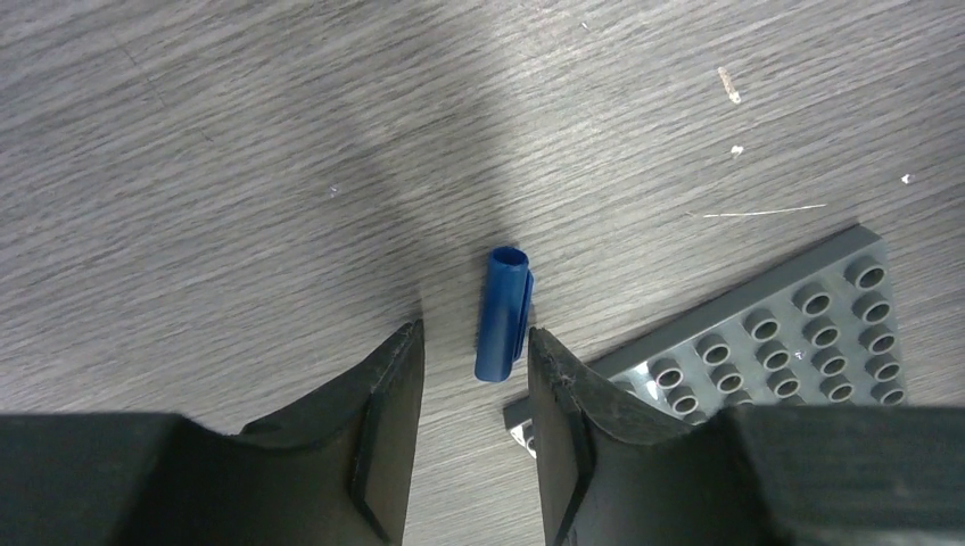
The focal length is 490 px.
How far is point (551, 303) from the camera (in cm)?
15.0
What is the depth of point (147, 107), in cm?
10.8
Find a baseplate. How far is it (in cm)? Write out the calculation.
Location: (789, 341)
Edges: (615, 351), (894, 313)
Apparent span = sqrt((894 - 615)**2 + (351 - 313)**2) = 282 px
Real span ~ 8.5 cm
Depth = focal length * real span / apparent span = 490 * 8.5 / 282 = 14.8 cm
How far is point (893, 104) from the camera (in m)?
0.126
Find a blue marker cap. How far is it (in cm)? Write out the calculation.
Location: (504, 317)
Edges: (482, 311), (527, 318)
Apparent span = sqrt((527 - 482)**2 + (318 - 311)**2) = 46 px
Real span ~ 1.4 cm
Depth = focal length * real span / apparent span = 490 * 1.4 / 46 = 14.9 cm
